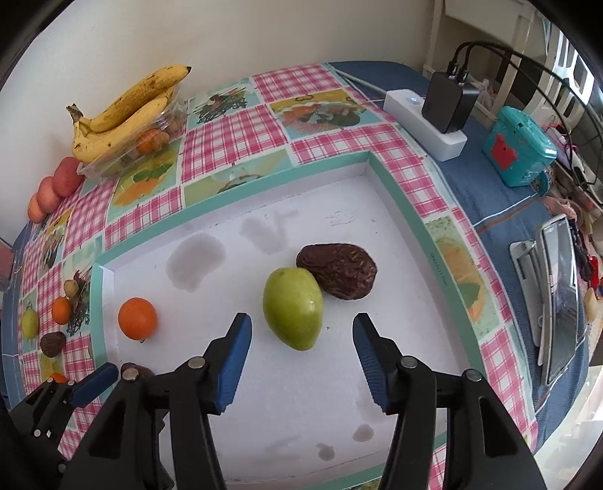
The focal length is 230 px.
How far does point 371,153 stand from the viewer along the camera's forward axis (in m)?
0.175

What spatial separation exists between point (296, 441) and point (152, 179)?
0.304 m

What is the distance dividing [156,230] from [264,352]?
0.139 m

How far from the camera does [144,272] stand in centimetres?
18.4

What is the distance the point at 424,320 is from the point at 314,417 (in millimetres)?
106

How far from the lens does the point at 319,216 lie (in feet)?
0.617

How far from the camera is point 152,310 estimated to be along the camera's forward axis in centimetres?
15.4

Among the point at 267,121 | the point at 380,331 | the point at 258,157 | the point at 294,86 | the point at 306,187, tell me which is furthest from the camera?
the point at 294,86

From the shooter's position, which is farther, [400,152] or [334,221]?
[400,152]

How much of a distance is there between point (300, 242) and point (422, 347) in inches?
4.85

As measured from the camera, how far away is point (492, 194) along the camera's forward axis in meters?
0.186

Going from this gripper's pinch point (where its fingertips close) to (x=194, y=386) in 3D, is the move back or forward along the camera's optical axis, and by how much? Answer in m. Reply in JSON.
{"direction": "back", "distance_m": 0.067}

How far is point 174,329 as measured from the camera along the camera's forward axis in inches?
6.41

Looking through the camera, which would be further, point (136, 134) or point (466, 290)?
point (136, 134)

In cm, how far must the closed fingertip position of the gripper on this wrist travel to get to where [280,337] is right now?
2.0

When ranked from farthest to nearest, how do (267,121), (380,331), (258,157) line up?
(267,121), (258,157), (380,331)

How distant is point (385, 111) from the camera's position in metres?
0.243

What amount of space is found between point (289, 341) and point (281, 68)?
0.437m

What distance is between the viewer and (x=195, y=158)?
22.8cm

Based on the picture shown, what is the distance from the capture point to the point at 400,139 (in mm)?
211

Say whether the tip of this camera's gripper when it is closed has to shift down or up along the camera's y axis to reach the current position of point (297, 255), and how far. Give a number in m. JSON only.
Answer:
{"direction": "up", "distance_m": 0.039}

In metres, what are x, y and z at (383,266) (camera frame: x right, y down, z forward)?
(0.063, 0.006, 0.168)

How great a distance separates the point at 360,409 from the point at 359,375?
0.026 metres

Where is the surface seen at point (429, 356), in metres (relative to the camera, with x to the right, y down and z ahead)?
(0.094, 0.071, 0.140)

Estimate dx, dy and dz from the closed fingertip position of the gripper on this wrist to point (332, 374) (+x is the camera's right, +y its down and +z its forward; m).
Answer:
(0.021, 0.042, 0.014)

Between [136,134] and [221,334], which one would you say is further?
[136,134]

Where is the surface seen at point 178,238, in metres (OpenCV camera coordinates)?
(-0.113, -0.019, 0.192)
